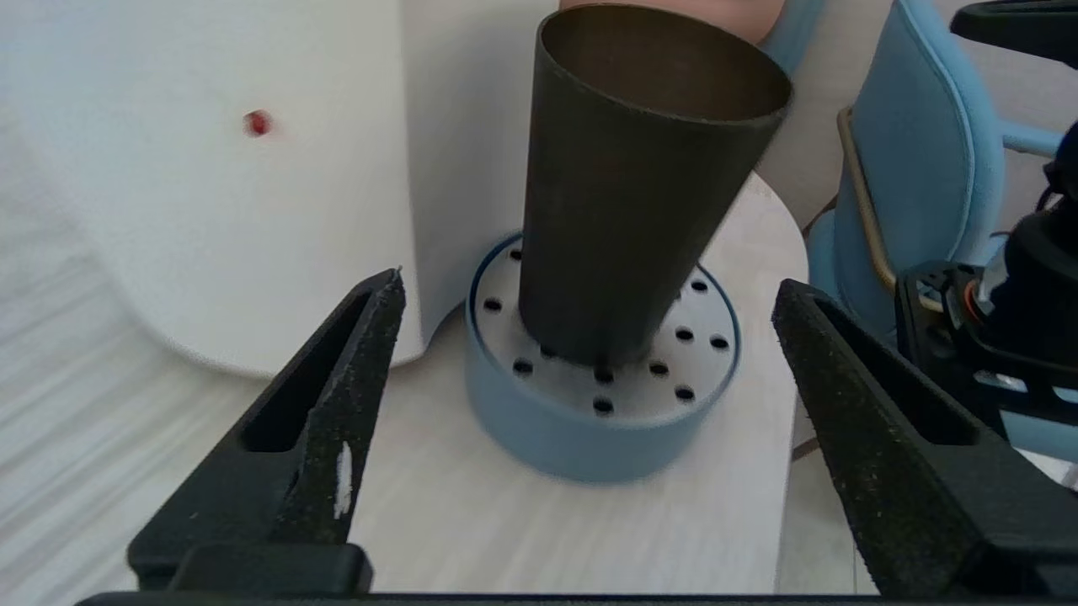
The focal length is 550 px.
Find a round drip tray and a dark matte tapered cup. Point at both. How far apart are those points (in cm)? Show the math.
Round drip tray: pixel (596, 423), depth ≈ 22.3 cm
Dark matte tapered cup: pixel (660, 95), depth ≈ 20.4 cm
Difference in the image plane ≈ 12.9 cm
Depth difference = 22.3 - 20.4 = 1.9 cm
Straight-line distance = sqrt(difference in the image plane^2 + depth difference^2) = sqrt(12.9^2 + 1.9^2) = 13.0 cm
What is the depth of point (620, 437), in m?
0.23
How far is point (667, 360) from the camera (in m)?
0.25
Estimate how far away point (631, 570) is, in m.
0.23
